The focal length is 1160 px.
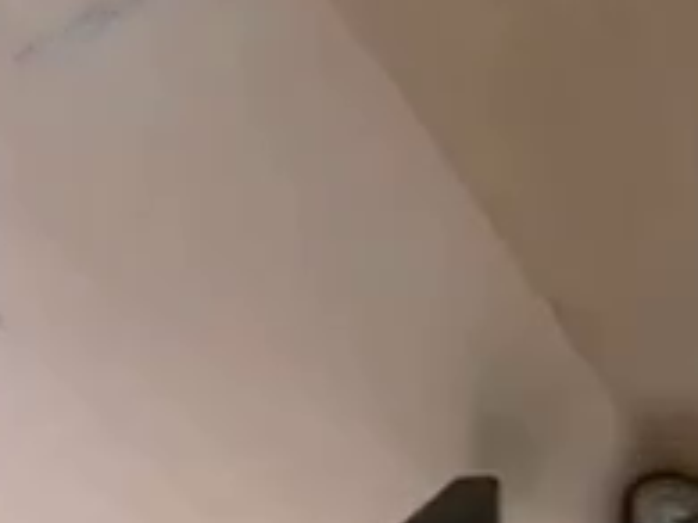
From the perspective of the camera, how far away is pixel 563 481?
10.4cm

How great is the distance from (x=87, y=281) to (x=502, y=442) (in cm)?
4.0

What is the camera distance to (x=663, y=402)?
95 millimetres

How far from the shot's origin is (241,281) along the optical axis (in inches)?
4.07

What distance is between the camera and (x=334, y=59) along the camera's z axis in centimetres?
8.9

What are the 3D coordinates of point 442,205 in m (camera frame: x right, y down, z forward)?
(0.008, -0.004, 0.092)

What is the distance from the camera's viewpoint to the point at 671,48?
79mm

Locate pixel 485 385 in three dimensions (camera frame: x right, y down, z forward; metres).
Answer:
(0.012, 0.011, 0.101)

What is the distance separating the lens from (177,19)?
92 millimetres

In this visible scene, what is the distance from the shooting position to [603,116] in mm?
84

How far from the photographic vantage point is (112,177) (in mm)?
102

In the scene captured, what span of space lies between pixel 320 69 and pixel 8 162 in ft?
0.10

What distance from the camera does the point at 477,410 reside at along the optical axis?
0.10 meters

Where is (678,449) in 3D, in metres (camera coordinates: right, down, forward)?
(0.029, 0.016, 0.097)

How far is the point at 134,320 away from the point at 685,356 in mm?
50
